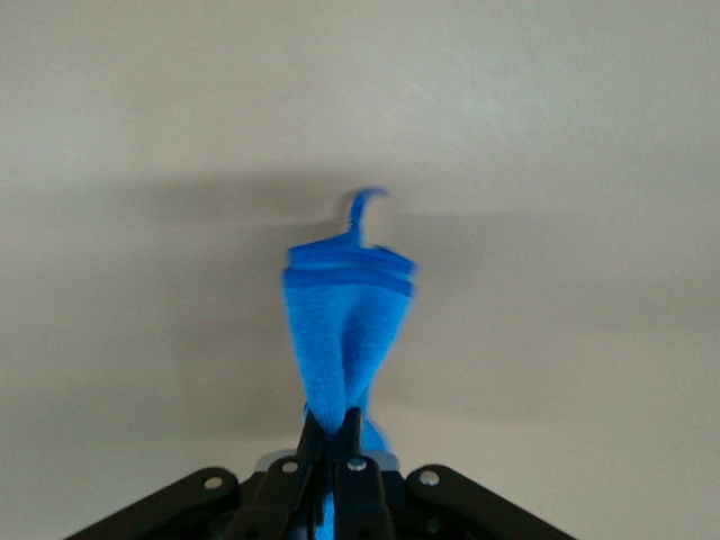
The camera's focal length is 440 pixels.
* **the spot at (369, 266) depth (from camera):** 16.7cm
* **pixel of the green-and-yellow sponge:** no green-and-yellow sponge in this image
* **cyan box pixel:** not found
* **pixel of the towel:** (343, 338)
